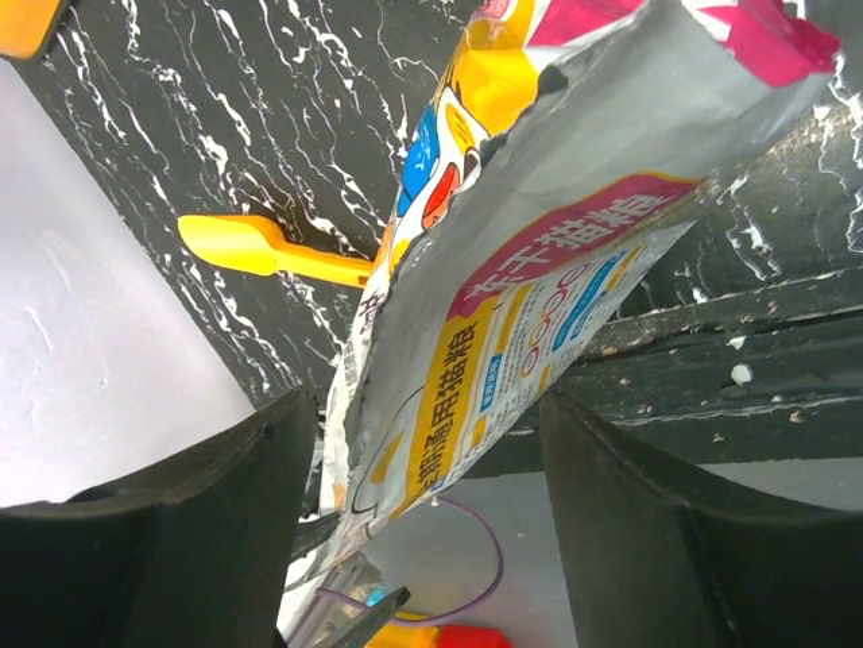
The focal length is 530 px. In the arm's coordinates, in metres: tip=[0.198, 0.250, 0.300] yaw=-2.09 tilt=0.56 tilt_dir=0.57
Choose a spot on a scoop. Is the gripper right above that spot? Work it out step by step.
Scoop: pixel (256, 249)
Where the gripper would land: (638, 144)
Offset right in the image ≈ -0.326 m
Offset up in the image ≈ -0.133 m
Image right, in the arm's axes = (cos(yaw), sin(yaw)) = (cos(-2.09), sin(-2.09)) = (-0.496, -0.868)
Image up, in the arm's axes = (-sin(yaw), cos(yaw)) = (0.868, -0.496)
Move = offset right * image right + offset up * image up = -0.326 * (-0.496, -0.868) + (-0.133) * (0.868, -0.496) = (0.046, 0.349) m
New position = tip + move = (0.198, 0.250) + (0.046, 0.349) = (0.244, 0.599) m
Length of the move = sqrt(0.046^2 + 0.349^2) = 0.352 m
Lined up (within 0.02 m)? 0.352 >= 0.02, so no
